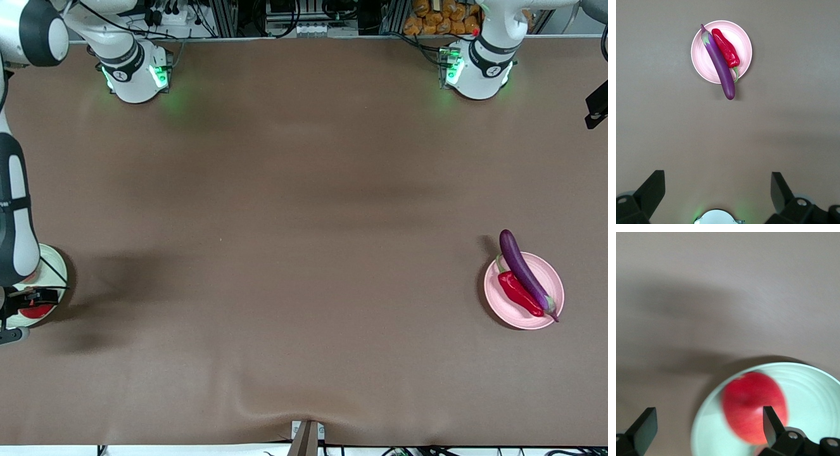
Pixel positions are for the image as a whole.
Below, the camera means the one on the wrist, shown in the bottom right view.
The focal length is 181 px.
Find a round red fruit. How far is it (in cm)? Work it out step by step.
Pixel: (754, 407)
Endpoints: (731, 427), (777, 384)
Size in the image = sqrt((777 - 731)^2 + (427 - 384)^2) = 63 px
Physical size: about 7.1 cm
Distance = focal length * physical size / size in the image = 181 * 7.1 / 63 = 20.4 cm
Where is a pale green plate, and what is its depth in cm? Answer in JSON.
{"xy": [823, 404], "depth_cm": 24.9}
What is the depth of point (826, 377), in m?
0.228
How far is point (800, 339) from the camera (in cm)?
23.5
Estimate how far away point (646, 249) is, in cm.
21.0
